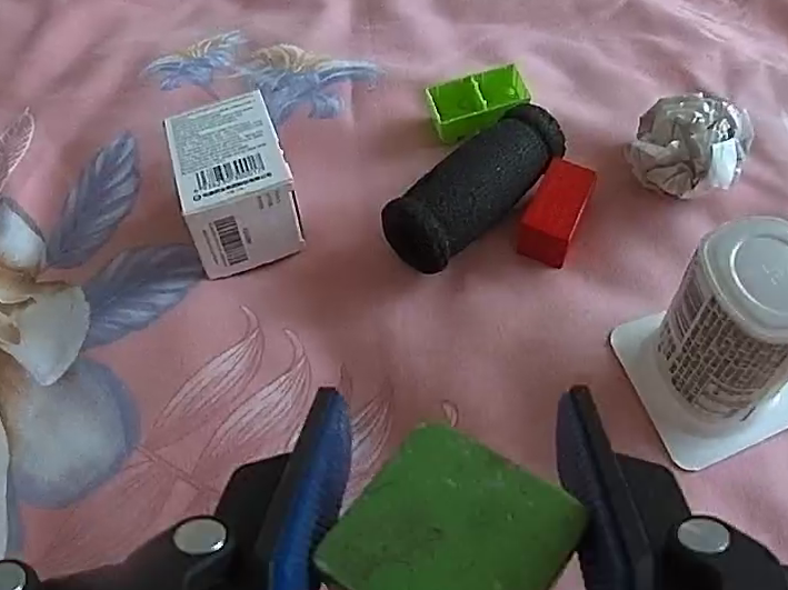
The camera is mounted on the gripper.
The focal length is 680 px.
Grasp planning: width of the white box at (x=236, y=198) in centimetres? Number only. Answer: 4.3
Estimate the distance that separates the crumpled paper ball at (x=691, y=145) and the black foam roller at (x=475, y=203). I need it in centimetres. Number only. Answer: 9.3
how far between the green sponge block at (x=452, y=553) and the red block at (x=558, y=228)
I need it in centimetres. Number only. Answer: 18.8
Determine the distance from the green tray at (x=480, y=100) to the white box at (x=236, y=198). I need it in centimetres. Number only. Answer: 12.1
